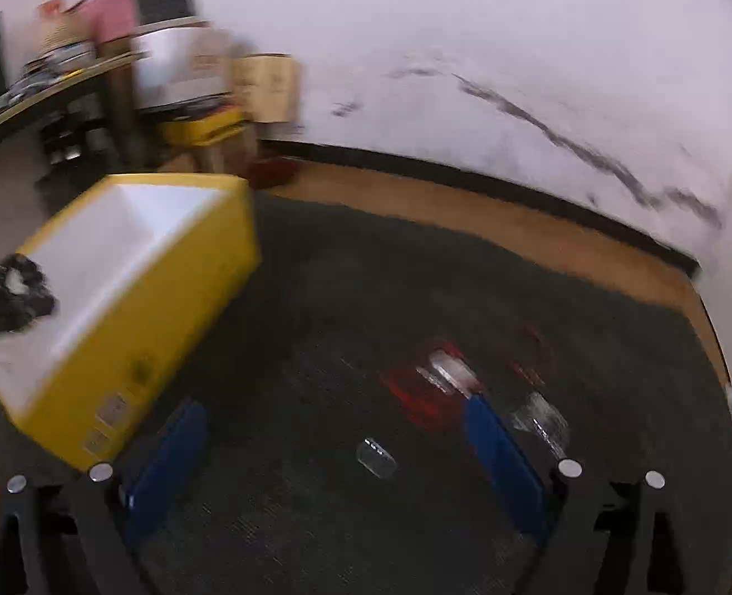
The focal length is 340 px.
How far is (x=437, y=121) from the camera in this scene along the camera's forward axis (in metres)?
1.352

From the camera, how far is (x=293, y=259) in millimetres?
397

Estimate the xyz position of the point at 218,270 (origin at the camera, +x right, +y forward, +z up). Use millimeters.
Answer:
(-147, 318, 28)

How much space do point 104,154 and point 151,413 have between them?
44.73 inches

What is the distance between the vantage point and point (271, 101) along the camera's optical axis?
136.1cm

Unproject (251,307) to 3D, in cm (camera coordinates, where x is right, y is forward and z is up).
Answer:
(-11.8, 33.8, -1.0)

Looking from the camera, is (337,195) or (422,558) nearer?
(422,558)

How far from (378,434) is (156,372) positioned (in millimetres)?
198

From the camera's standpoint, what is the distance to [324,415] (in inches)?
10.17

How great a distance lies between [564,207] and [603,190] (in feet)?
0.730

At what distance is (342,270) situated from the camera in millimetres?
384

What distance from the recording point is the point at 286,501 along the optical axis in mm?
206

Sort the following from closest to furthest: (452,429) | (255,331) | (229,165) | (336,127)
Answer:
(452,429)
(255,331)
(229,165)
(336,127)

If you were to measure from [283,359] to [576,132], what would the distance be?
1.505 meters

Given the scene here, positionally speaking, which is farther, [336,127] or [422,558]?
[336,127]

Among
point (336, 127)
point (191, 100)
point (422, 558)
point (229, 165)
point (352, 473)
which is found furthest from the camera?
point (336, 127)

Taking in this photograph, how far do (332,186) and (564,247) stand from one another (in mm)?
1056

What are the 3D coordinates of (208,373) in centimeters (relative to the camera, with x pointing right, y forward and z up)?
(-14.1, 27.8, -6.9)

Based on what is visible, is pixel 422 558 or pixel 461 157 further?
pixel 461 157

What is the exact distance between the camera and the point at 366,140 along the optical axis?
1527 millimetres

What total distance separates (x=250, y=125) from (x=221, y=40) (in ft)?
1.503

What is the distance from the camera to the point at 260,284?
363mm

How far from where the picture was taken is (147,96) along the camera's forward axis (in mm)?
1007
